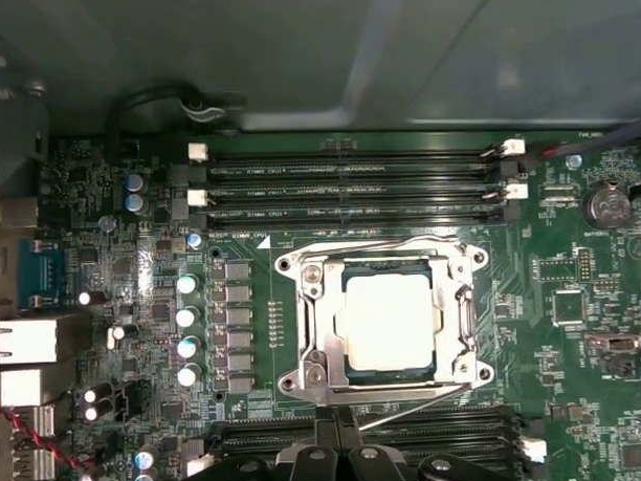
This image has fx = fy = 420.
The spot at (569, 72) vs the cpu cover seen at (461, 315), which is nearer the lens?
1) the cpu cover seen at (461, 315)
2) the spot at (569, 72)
2) the spot at (569, 72)
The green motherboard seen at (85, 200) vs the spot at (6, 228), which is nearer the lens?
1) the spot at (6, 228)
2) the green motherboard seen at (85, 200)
1) the spot at (6, 228)
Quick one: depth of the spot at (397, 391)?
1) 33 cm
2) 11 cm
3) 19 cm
3) 19 cm
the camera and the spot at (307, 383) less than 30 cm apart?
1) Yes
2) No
1) Yes
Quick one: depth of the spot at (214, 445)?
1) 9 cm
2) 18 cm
2) 18 cm
